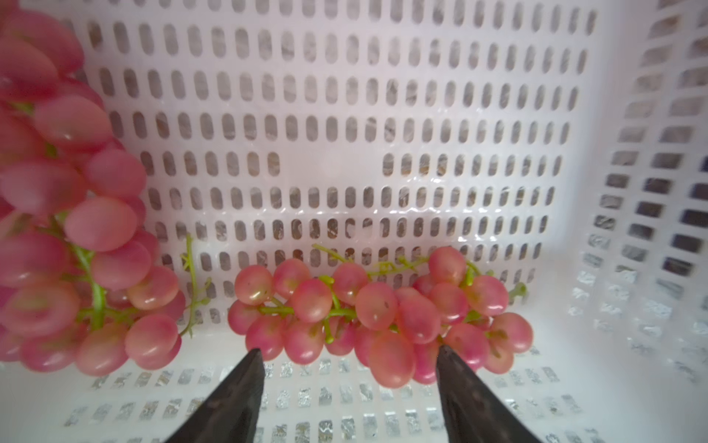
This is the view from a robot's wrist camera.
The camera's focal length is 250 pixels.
1. What's the depth of the surface at column 433, row 321 in this frame?
approx. 10.2 centimeters
2. From the surface at column 86, row 81, how far is the surface at column 327, row 321?
approx. 14.0 centimeters
3. What's the range from the camera to the surface at column 86, row 81?
approx. 10.3 centimeters
4. distance from the surface at column 433, row 321 to the surface at column 221, row 292?
approx. 11.1 centimeters
5. So which is further, the surface at column 221, row 292 or the surface at column 66, row 176?
the surface at column 221, row 292
6. Can you tell how far the surface at column 78, row 322 is from the camera?
approx. 10.5 centimeters
7. What depth does the camera see the surface at column 327, row 321 at?
approx. 11.4 centimeters
